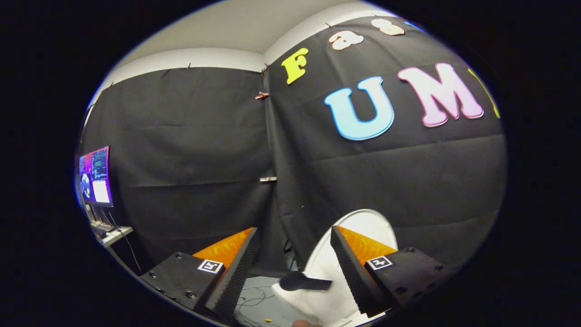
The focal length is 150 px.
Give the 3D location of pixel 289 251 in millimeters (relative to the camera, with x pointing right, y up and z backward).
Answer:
(-45, -780, -1054)

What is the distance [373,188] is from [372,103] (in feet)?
1.475

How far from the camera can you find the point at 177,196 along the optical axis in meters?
0.621

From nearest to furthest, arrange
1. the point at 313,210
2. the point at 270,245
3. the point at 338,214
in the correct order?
1. the point at 338,214
2. the point at 313,210
3. the point at 270,245

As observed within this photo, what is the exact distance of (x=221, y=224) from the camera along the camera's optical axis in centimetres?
77.4

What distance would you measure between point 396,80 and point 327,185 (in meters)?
0.736

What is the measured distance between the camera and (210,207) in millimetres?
743

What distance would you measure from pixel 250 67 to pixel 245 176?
1.237 meters

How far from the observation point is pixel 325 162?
799 millimetres

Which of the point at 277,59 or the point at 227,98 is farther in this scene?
the point at 277,59

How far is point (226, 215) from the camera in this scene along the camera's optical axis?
804 millimetres

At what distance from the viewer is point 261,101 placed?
3.589ft

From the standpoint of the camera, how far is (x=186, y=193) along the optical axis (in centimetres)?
66.0

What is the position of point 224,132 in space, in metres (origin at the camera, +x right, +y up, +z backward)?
(-0.455, 0.269, -0.855)

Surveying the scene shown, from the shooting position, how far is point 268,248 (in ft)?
3.293

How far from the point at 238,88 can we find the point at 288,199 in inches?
41.87

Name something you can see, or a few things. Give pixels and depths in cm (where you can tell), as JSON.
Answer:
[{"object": "black cloth wall", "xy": [408, 177], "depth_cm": 47.5}, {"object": "small clip", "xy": [261, 95], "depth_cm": 109.9}, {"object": "lit monitor", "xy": [95, 176]}, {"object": "desk", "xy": [117, 235]}, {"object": "white toilet", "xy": [327, 295]}, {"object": "toilet lid", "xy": [367, 225]}]

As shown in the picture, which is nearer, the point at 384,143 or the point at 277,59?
the point at 384,143
